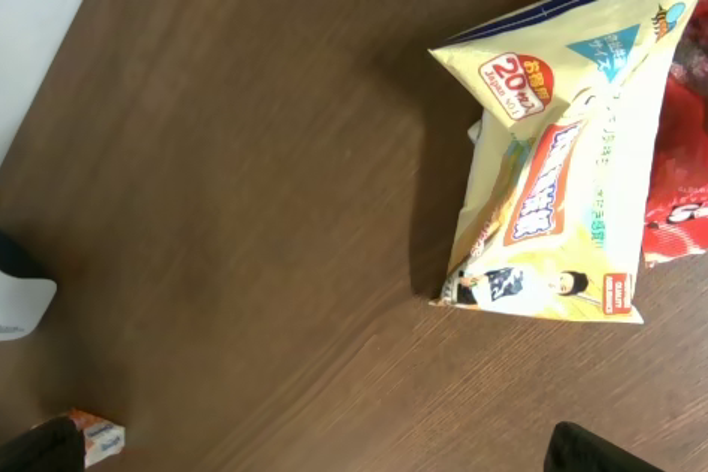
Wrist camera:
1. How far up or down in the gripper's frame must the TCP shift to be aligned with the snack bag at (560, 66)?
Up: 2.5in
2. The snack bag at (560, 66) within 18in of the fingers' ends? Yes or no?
Yes
